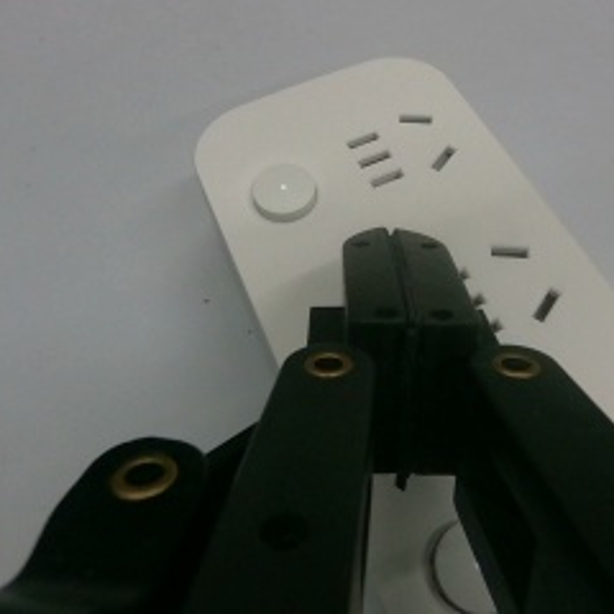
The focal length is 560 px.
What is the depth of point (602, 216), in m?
0.158
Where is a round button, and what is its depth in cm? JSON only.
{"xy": [282, 188], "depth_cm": 12.6}
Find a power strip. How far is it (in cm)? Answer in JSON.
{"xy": [359, 152], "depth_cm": 13.1}
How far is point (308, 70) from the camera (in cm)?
19.2
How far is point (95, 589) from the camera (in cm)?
4.7
